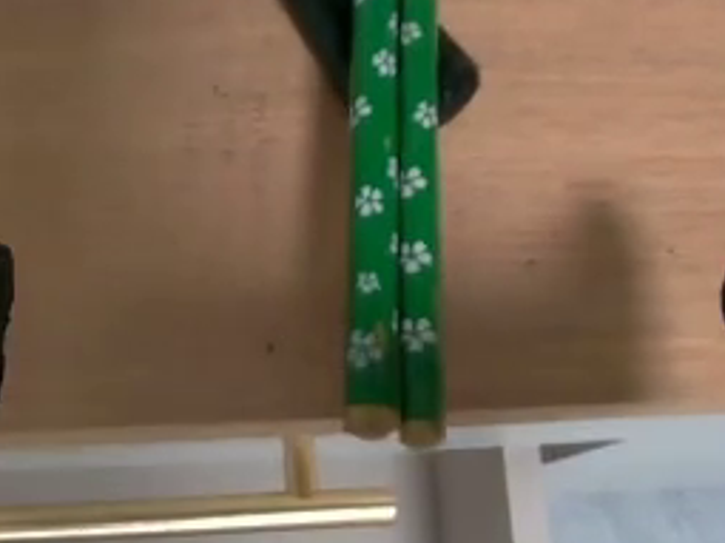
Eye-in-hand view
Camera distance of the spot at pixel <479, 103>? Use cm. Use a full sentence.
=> The spot at pixel <479, 103> lies at roughly 16.6 cm from the camera.
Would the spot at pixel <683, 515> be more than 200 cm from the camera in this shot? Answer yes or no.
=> No.
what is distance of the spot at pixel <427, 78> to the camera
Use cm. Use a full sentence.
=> Measured from the camera, the spot at pixel <427, 78> is 15.4 cm away.
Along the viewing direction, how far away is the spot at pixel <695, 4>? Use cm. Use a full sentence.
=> The spot at pixel <695, 4> is at a depth of 17.9 cm.
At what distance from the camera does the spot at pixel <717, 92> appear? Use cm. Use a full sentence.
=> Along the camera's viewing axis, the spot at pixel <717, 92> is 17.5 cm out.
